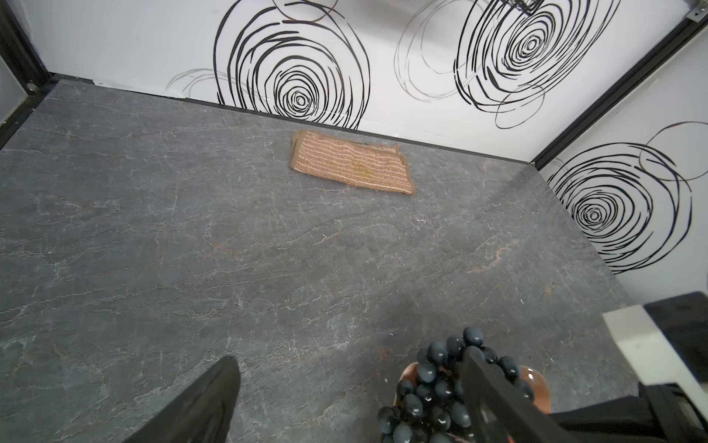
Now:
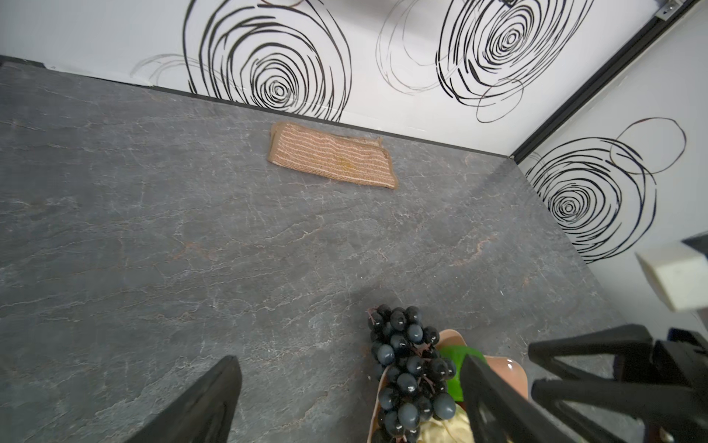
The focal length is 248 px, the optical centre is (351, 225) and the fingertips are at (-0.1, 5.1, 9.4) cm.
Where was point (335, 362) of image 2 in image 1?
[352, 363]
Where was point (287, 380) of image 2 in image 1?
[306, 377]
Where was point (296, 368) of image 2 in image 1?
[315, 367]
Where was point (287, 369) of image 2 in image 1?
[307, 367]
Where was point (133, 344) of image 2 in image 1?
[167, 337]
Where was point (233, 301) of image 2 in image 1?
[257, 300]
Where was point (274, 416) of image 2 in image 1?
[294, 412]
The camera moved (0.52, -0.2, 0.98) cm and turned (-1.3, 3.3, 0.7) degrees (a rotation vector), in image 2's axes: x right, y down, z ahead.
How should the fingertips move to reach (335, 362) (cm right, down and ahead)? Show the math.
Match in image 1: (352, 363)
Lens distortion: small
Corrected for the turn = (352, 363) rotated by (1.3, -3.3, -0.7) degrees = (339, 356)
Shift in y = 356 - 362 = -6 px, too small to triangulate
Depth ≈ 29.9 cm
Right of the camera ≈ -2.0 cm
Down from the camera ≈ 15.5 cm
From the fingertips = (right, down, depth) - fingertips = (-2.0, 15.5, 29.9) - (-0.1, 5.1, 9.4) = (-1.9, 10.4, 20.5) cm
Between the fingers? no
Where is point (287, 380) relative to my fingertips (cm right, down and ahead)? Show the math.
Match in image 1: (306, 377)
Lens distortion: small
Corrected for the turn = (306, 377) rotated by (1.3, -3.3, -0.7) degrees = (294, 372)
Shift in y = 372 - 380 = -8 px, too small to triangulate
Depth ≈ 27.2 cm
Right of the camera ≈ -7.1 cm
Down from the camera ≈ 15.9 cm
From the fingertips = (right, down, depth) - fingertips = (-7.1, 15.9, 27.2) - (-0.1, 5.1, 9.4) = (-7.0, 10.8, 17.8) cm
Between the fingers? no
